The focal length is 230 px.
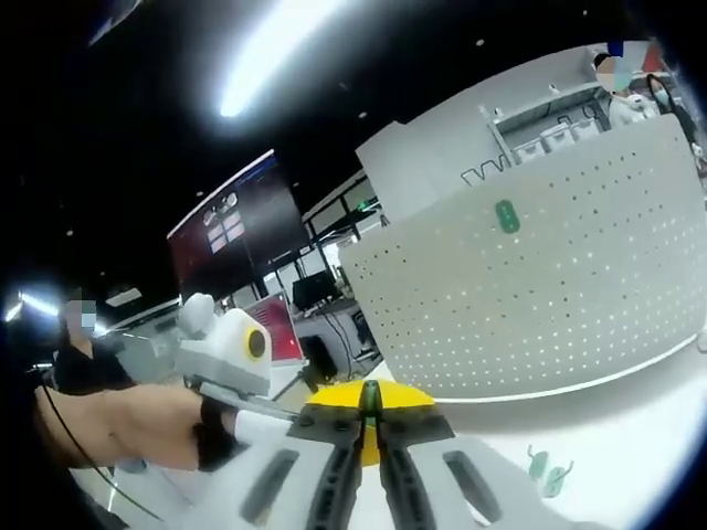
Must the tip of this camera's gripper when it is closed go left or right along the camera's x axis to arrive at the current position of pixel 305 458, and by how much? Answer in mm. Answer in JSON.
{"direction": "left", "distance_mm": 28}

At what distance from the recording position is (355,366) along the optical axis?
247.8 centimetres

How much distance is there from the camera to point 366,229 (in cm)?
413.9

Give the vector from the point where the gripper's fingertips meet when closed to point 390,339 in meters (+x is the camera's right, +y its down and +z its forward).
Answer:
(0.036, 0.082, 0.327)

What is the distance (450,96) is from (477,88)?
42.3cm

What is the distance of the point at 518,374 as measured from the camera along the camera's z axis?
307mm

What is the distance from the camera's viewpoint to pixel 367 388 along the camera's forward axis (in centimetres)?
9.8

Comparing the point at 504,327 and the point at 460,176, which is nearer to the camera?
the point at 504,327

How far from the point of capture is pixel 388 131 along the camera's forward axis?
270.0 cm

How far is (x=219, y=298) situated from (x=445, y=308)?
71.4cm

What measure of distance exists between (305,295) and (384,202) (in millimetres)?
1644

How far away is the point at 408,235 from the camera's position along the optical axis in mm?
367

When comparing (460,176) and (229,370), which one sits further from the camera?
(460,176)

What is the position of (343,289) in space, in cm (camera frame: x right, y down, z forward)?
(-33.6, 25.8, 324.8)

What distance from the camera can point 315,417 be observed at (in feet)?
0.221

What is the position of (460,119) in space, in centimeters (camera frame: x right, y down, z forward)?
(111.3, -181.9, 221.0)

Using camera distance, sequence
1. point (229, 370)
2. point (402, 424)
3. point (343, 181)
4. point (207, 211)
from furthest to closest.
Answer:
1. point (343, 181)
2. point (207, 211)
3. point (229, 370)
4. point (402, 424)

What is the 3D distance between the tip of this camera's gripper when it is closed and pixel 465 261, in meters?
0.244

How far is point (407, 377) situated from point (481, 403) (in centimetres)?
17.0

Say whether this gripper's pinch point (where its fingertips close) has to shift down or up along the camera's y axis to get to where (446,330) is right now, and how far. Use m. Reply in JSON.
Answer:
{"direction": "down", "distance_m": 0.045}

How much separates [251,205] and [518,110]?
224.0cm

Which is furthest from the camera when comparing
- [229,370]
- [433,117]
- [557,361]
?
[433,117]

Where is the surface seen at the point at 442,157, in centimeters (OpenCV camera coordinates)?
(91.3, -138.6, 249.6)

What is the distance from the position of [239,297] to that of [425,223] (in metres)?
4.473

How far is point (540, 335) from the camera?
27.2cm

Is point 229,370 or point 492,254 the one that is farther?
point 492,254

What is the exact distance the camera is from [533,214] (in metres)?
0.242
